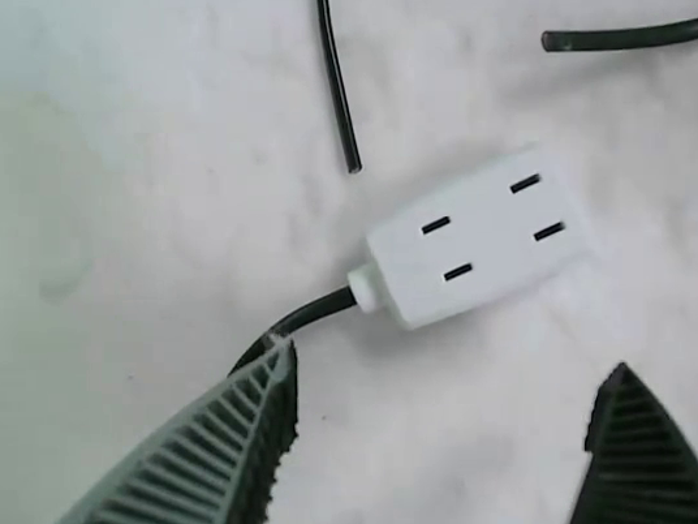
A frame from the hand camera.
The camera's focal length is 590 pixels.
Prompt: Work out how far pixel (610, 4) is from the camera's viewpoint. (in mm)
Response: About 148 mm.

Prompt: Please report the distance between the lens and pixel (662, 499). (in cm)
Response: About 8.6 cm.

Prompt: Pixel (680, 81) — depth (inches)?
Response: About 5.7 in.

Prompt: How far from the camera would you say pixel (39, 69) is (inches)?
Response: About 6.7 in.

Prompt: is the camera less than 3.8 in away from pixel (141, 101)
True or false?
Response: False.

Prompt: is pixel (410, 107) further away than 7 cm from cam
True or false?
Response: True.

